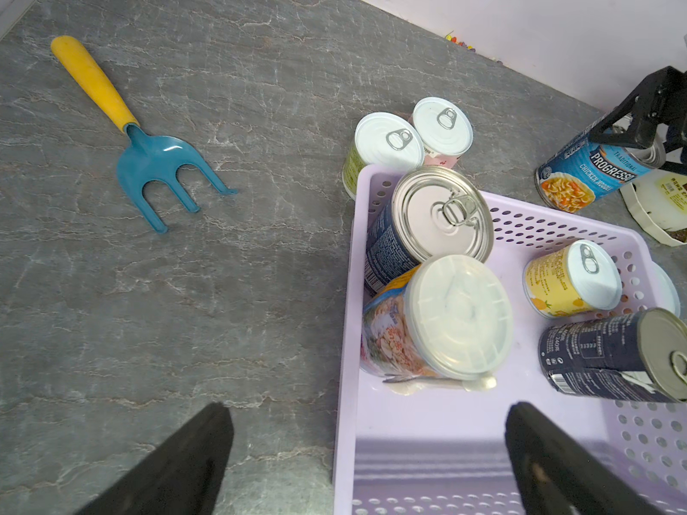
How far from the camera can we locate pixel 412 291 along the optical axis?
154 millimetres

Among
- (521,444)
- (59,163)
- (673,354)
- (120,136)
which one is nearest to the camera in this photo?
(521,444)

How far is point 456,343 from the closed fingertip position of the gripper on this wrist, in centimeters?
7.5

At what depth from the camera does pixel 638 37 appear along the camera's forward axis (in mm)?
439

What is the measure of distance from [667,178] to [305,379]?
0.59 metres

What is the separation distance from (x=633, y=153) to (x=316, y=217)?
0.37 m

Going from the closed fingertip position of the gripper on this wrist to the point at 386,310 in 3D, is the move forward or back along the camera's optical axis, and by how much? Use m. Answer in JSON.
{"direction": "forward", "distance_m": 0.085}

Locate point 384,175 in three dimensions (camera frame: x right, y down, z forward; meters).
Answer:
(0.037, -0.067, 0.251)

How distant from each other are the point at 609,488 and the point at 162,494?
3.96 inches

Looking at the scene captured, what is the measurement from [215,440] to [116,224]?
0.25 metres

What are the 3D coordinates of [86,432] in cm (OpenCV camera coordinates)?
(-18.2, 11.7, 22.2)

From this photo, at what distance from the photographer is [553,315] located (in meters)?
0.33

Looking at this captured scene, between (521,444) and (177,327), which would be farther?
(177,327)

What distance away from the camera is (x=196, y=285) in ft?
0.88

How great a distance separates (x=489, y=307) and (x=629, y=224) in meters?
0.48

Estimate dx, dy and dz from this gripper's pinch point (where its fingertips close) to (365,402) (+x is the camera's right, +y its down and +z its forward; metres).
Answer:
(0.014, 0.075, 0.169)

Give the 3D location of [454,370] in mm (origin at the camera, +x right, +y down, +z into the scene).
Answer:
(57, 53, 144)

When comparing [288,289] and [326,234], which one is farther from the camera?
[326,234]

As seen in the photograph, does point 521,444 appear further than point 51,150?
No

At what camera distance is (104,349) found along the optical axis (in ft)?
0.79

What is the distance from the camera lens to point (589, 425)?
30.7 centimetres

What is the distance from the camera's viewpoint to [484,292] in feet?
0.53

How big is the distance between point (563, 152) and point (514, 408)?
16.18 inches

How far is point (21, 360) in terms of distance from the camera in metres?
0.23

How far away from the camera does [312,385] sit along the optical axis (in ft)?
0.86

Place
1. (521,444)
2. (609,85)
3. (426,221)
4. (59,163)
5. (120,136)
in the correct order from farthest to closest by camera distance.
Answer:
(609,85), (120,136), (59,163), (426,221), (521,444)

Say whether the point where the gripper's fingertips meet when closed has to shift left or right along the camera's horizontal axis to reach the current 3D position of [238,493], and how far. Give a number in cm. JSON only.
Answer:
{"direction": "left", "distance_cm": 8.5}
